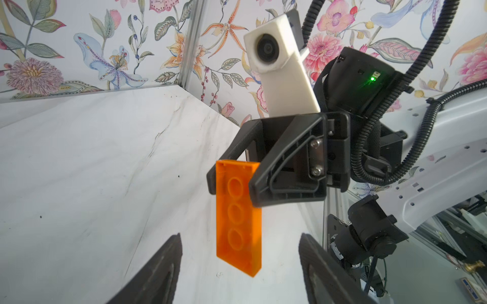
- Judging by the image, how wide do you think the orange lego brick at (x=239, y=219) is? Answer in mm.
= 29
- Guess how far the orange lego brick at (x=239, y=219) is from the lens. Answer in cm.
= 10.0
